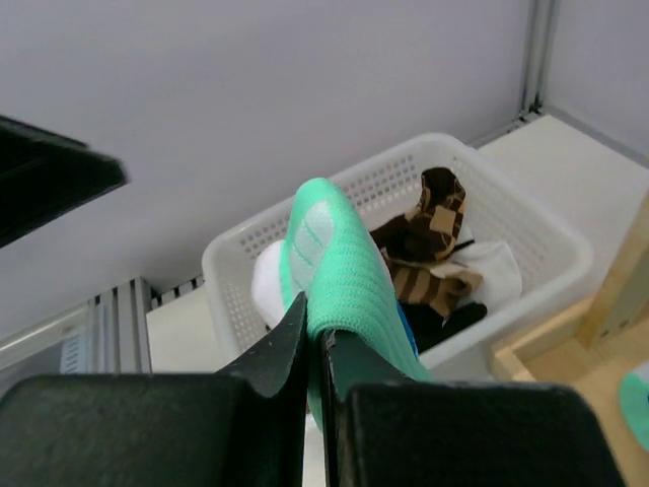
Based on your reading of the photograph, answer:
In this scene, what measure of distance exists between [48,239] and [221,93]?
0.308 m

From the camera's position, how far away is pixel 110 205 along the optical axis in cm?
53.2

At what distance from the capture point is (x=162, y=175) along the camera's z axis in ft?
1.747

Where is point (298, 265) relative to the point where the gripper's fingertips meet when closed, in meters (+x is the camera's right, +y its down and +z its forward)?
(-0.007, -0.013, 0.012)

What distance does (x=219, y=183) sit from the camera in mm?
573

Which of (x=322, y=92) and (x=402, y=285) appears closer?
(x=402, y=285)

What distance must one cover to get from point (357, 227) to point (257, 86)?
16.60 inches

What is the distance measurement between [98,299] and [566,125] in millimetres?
777

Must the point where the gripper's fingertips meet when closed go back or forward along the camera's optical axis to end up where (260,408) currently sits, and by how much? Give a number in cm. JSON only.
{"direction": "back", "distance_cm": 11.0}

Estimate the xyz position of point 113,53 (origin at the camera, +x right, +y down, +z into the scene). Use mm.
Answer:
(-226, -207, 420)

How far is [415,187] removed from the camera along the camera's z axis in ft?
1.765

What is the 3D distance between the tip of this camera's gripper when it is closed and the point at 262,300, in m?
0.046

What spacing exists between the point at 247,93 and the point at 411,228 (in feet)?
0.898

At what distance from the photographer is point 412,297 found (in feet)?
1.323

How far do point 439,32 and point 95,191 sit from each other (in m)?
0.529

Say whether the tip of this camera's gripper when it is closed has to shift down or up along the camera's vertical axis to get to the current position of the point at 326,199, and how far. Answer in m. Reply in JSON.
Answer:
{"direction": "up", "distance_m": 0.039}

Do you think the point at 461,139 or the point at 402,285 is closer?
the point at 402,285

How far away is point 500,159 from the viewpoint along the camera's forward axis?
0.596 metres

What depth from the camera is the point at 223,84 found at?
0.485 metres

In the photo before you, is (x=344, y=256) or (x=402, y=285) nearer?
(x=344, y=256)

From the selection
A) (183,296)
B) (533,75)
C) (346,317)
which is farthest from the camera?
(533,75)

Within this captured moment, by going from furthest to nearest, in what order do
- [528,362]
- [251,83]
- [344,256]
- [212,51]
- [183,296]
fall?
[183,296] > [251,83] > [212,51] > [528,362] > [344,256]

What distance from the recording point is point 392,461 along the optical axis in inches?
1.20

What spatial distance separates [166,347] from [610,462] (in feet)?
1.857

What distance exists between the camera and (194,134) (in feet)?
1.680

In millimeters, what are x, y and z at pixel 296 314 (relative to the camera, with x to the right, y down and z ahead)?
(-8, 20, 117)

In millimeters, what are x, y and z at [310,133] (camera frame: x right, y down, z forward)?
(-20, -164, 576)
